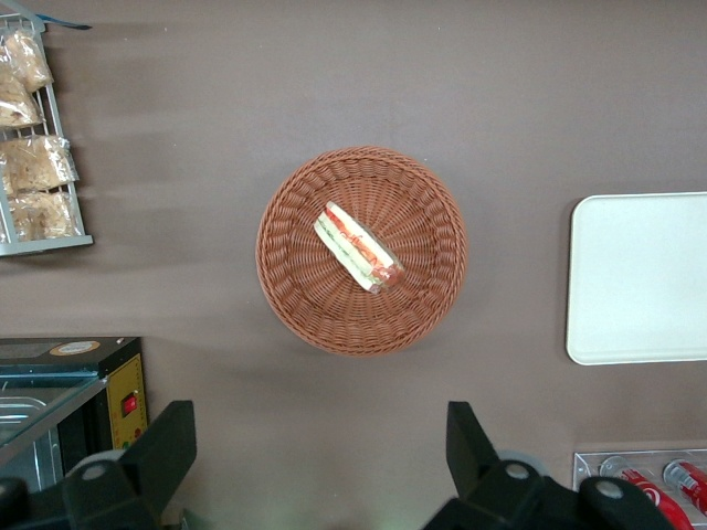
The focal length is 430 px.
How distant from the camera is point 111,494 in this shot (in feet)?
0.295

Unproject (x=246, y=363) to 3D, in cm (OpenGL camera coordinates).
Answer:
(-16.8, -14.3, -65.6)

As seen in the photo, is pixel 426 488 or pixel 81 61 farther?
pixel 426 488

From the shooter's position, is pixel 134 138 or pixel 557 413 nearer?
pixel 134 138

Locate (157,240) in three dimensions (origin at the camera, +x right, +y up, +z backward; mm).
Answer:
(-292, 45, -626)

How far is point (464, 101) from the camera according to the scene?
0.605m

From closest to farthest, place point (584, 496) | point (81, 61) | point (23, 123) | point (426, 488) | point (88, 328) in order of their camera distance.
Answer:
point (584, 496), point (23, 123), point (81, 61), point (88, 328), point (426, 488)

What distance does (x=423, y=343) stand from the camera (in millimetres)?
657

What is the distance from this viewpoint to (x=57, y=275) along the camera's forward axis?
631 mm

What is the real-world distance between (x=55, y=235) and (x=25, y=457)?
0.920 feet

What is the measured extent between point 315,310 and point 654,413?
569 millimetres

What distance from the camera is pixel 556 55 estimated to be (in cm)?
59.8

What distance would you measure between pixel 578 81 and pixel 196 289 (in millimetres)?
630

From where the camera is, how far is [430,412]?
674mm

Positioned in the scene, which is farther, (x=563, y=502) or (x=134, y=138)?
(x=134, y=138)

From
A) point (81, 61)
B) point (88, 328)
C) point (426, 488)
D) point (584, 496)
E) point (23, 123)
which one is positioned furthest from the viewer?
point (426, 488)

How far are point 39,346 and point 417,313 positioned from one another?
538mm

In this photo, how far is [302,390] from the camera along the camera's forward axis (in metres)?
0.661

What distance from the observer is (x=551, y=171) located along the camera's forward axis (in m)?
0.622

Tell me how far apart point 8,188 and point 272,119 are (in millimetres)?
345

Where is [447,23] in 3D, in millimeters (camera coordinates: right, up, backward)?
(126, 342, -590)

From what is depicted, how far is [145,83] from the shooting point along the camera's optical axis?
59.1 cm

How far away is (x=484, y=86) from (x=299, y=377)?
1.654ft
